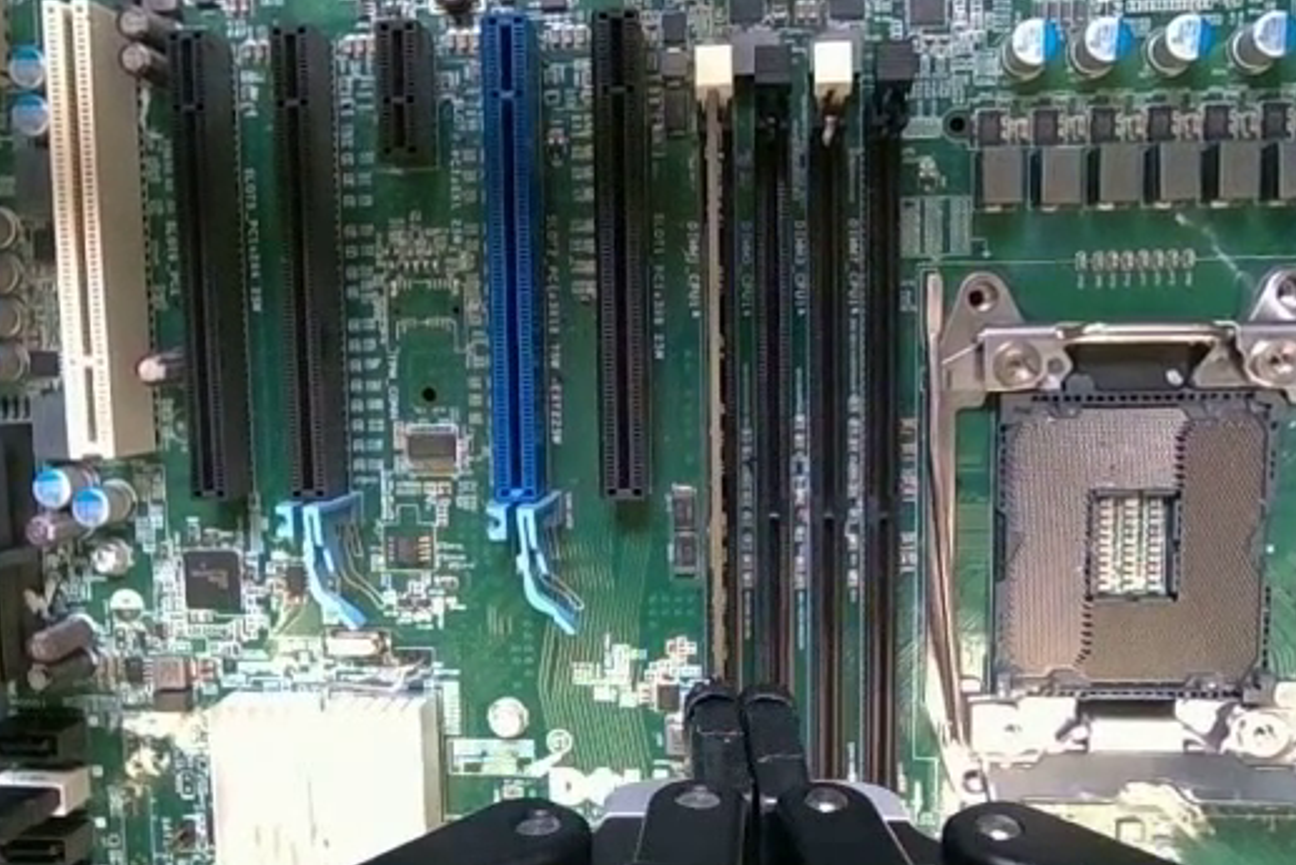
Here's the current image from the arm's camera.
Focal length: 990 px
The true width of the open CPU socket is 1.9 inches.
